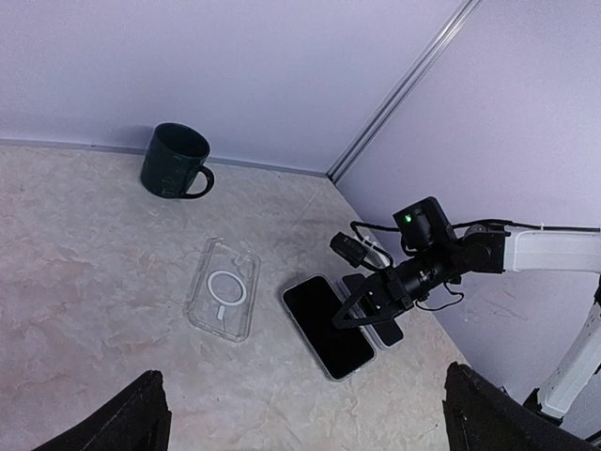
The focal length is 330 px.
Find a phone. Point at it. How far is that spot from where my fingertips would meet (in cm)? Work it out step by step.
Where the fingertips would meet: pixel (305, 390), depth: about 9.4 cm
Phone: pixel (343, 351), depth: about 44.4 cm
Ahead = object depth - fingertip depth = 44.4 - 9.4 = 35.0 cm
Right of the fingertips: about 5.8 cm
Down from the fingertips: about 12.6 cm
Straight-line distance = sqrt(ahead^2 + right^2 + down^2) = sqrt(35.0^2 + 5.8^2 + 12.6^2) = 37.6 cm
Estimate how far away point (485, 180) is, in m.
0.69
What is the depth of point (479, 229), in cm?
42.3
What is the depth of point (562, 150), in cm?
55.4
